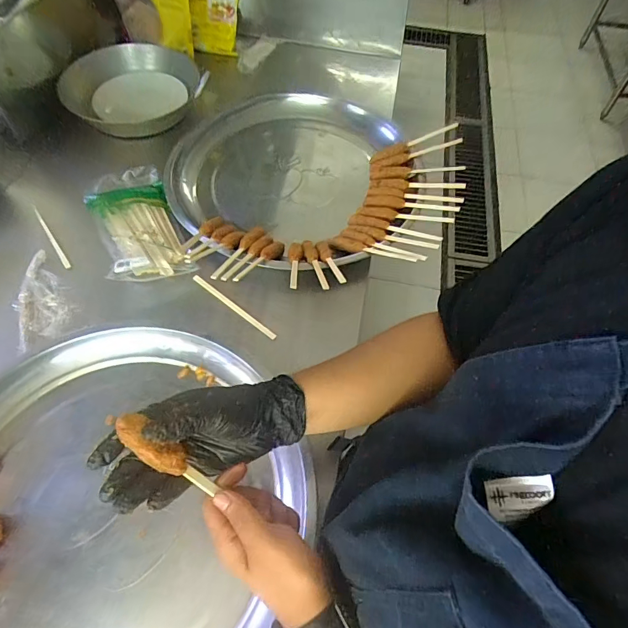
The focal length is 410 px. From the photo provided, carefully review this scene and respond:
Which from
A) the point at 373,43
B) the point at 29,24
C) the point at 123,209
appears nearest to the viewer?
the point at 123,209

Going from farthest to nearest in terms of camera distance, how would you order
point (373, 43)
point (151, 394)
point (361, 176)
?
point (373, 43), point (361, 176), point (151, 394)

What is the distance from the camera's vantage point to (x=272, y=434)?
0.369 m

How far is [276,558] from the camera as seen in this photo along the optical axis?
0.306m

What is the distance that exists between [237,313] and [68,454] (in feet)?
0.981

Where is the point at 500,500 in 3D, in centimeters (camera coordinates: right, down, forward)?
(9.5, 9.5, 21.1)

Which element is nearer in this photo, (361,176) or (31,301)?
(31,301)

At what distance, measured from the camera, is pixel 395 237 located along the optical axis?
2.288ft

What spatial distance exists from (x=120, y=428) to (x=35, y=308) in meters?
0.442

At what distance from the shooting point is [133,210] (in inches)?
29.83

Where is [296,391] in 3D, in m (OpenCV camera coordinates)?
(-0.016, 0.071, 0.378)

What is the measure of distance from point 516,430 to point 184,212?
0.674 metres

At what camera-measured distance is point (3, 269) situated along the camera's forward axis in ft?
2.381

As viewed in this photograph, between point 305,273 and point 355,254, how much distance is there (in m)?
0.087

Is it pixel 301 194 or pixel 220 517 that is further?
pixel 301 194

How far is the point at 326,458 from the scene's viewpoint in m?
0.589

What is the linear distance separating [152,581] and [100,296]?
0.418 m

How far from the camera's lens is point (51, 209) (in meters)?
0.767

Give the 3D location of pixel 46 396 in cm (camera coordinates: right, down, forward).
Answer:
(-37.7, 11.6, 58.0)

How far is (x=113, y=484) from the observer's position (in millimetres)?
317

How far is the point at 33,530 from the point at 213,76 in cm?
111.6

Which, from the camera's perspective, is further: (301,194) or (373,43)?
(373,43)

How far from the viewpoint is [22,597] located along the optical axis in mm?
459
